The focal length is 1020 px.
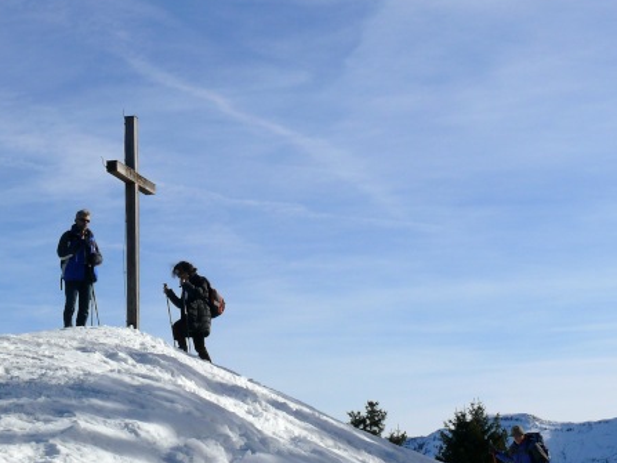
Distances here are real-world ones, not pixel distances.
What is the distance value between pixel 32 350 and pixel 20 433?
3.11 m

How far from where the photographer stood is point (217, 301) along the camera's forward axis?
15.7m

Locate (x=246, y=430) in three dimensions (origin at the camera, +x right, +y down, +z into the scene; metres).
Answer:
(-0.63, 2.03, 10.37)

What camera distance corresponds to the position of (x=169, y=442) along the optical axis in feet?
30.0

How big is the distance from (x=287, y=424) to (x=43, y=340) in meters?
3.12

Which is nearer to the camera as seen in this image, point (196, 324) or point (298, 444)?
point (298, 444)

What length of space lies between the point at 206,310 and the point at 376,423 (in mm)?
13718

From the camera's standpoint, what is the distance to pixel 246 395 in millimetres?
12449

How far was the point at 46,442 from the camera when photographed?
27.0 ft

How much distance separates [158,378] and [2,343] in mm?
1950

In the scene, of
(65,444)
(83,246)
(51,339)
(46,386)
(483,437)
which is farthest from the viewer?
(483,437)

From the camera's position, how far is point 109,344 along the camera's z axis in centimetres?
1246

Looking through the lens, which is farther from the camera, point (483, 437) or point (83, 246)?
point (483, 437)

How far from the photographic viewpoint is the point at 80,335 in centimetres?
1290

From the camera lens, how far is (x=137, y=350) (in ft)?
40.5

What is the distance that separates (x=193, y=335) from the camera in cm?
1547

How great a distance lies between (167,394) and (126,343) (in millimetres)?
2508

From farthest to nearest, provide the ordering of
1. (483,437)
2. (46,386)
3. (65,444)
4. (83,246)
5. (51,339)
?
(483,437)
(83,246)
(51,339)
(46,386)
(65,444)

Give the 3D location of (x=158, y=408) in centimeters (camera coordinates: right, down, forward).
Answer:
(-148, 174, 991)

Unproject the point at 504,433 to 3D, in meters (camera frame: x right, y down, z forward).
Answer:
(5.54, 5.72, 29.28)

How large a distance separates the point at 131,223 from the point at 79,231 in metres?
1.25

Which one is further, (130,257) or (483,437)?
(483,437)

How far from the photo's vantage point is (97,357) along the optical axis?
458 inches
